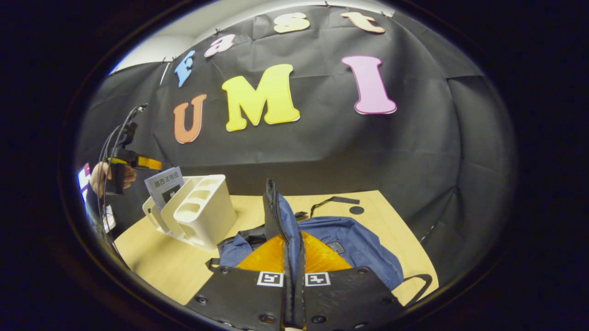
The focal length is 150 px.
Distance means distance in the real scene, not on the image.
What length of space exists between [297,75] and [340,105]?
0.234m

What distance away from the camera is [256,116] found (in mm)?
582

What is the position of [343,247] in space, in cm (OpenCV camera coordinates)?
(12.4, 18.2, 30.6)

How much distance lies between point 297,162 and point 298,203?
187mm

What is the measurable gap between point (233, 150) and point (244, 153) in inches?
2.48

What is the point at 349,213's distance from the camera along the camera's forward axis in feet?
1.620

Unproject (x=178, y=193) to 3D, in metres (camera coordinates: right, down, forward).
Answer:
(-0.403, 0.056, 0.424)

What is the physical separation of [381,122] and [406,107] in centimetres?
14.1

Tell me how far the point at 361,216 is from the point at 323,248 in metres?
0.420

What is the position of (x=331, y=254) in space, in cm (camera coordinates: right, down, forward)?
(3.0, 6.3, 9.7)

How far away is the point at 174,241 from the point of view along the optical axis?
14.59 inches

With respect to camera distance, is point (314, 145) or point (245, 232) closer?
point (245, 232)

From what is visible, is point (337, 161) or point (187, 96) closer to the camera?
point (337, 161)

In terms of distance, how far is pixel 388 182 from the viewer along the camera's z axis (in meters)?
0.546

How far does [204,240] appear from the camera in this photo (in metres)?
0.329

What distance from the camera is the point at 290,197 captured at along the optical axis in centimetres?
66.8

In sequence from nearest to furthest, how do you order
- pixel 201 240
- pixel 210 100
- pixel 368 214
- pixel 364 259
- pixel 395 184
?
pixel 364 259
pixel 201 240
pixel 368 214
pixel 395 184
pixel 210 100

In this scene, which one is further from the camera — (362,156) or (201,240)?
(362,156)

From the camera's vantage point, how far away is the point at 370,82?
0.388 m

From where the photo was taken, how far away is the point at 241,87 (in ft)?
1.810

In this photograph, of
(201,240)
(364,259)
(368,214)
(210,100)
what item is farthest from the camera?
(210,100)

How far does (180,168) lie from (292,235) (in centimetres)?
100.8

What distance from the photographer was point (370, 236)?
300 millimetres
